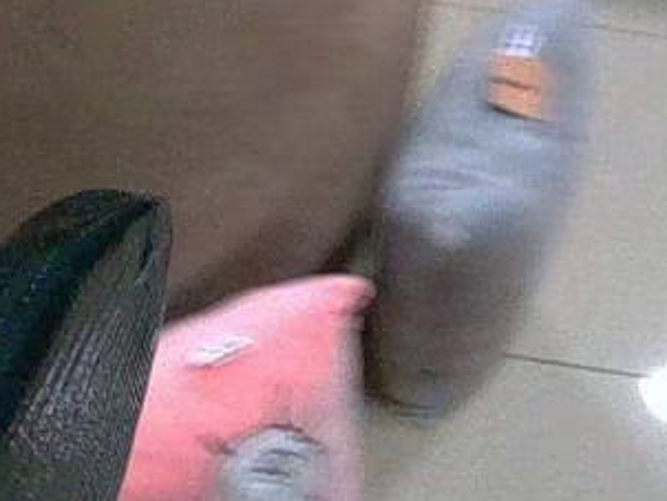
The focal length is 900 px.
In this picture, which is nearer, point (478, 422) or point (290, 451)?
point (290, 451)

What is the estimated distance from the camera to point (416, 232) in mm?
558

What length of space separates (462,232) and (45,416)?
1.623 feet

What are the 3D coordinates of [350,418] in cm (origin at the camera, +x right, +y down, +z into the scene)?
(1.1, 10.3, 57.4)

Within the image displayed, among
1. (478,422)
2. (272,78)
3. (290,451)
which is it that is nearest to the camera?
(290,451)

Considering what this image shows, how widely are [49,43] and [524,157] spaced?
32.2 cm

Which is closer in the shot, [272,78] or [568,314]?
[272,78]

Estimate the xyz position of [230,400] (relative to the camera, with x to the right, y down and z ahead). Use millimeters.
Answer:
(-53, 78, 491)

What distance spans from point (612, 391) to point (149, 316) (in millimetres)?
853

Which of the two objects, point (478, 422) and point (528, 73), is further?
point (478, 422)

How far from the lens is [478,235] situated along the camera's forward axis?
0.564 meters

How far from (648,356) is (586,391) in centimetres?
8.0

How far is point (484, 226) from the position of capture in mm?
563

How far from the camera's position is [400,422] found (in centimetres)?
87.5

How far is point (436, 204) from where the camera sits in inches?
21.94

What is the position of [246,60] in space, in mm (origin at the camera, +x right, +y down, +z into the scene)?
(-59, -129, 606)

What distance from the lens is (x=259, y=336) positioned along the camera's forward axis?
50.4 centimetres

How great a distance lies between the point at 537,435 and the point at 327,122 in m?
0.412

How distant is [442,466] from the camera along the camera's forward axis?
85.2cm

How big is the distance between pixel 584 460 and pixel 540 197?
354mm

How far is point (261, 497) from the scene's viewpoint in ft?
1.677

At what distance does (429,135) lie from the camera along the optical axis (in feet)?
1.998

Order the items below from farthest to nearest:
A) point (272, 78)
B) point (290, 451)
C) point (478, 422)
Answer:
point (478, 422) > point (272, 78) > point (290, 451)
